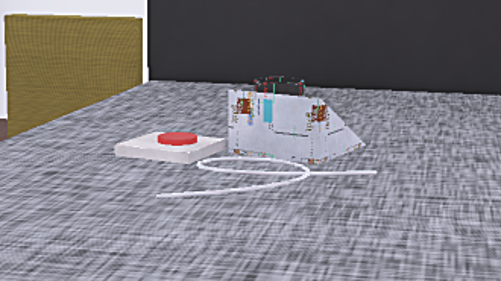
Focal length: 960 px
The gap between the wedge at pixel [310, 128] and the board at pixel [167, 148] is 1 centimeter.
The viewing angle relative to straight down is 79 degrees.
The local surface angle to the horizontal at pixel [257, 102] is 90 degrees.
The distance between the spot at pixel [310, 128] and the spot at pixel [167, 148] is 15 centimeters.
